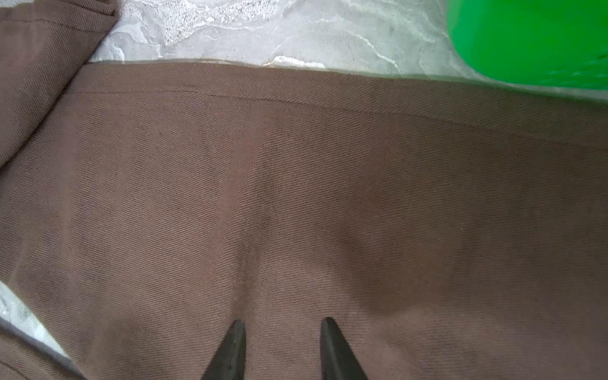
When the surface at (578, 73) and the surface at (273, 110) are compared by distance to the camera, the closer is the surface at (578, 73).
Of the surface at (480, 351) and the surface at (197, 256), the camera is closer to the surface at (480, 351).
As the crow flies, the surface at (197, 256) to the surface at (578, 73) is 202 mm.
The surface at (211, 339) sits 153 mm from the camera.
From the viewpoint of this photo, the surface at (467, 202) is 136 mm away.
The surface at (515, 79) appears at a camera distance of 127 mm.
